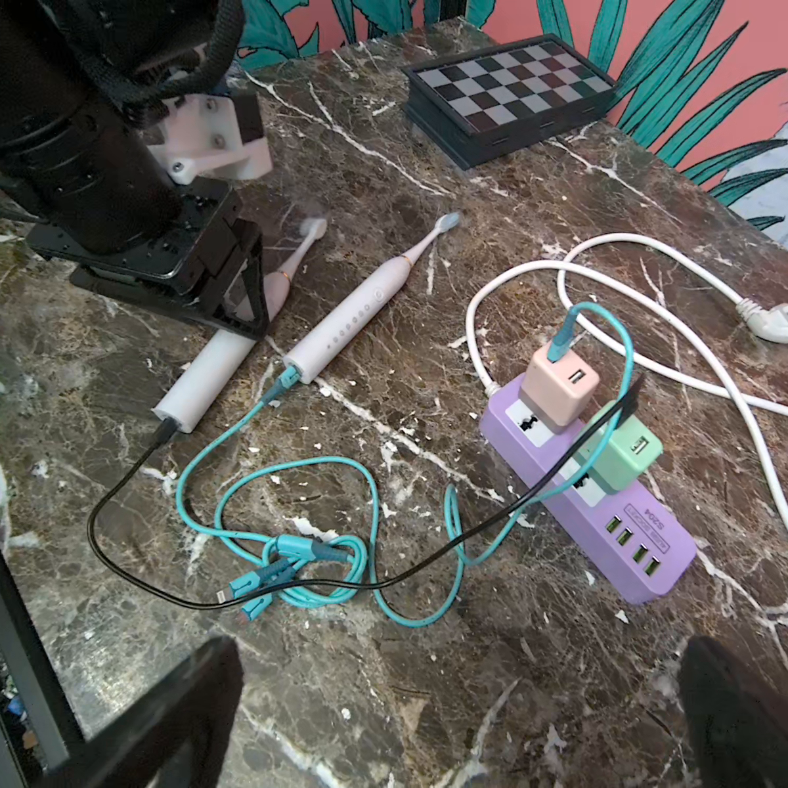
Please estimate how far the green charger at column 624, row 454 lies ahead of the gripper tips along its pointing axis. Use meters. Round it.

0.15 m

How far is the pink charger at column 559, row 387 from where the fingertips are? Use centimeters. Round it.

19 cm

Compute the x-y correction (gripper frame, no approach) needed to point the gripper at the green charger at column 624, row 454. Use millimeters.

94 mm right, 49 mm down

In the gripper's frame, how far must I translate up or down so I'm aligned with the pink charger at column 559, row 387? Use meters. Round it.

0.02 m down

